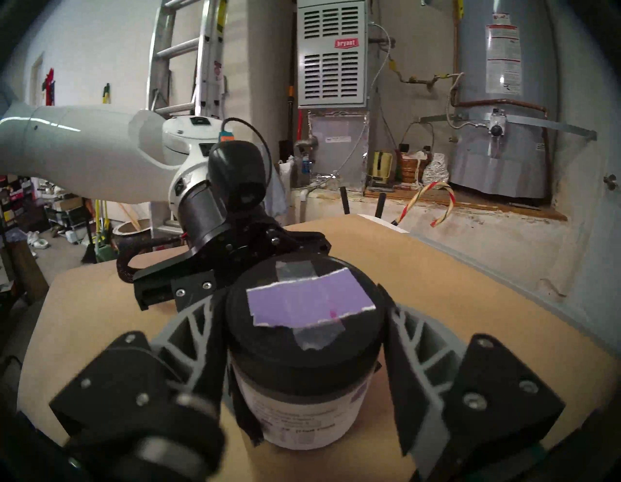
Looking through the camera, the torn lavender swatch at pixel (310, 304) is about 9.9 centimetres away.
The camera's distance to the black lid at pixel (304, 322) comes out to 9.0 centimetres.
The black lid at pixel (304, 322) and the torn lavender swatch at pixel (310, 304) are 1.0 centimetres apart.
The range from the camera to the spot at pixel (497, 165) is 105.7 centimetres.
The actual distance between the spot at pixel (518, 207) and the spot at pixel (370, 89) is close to 100.8 centimetres.
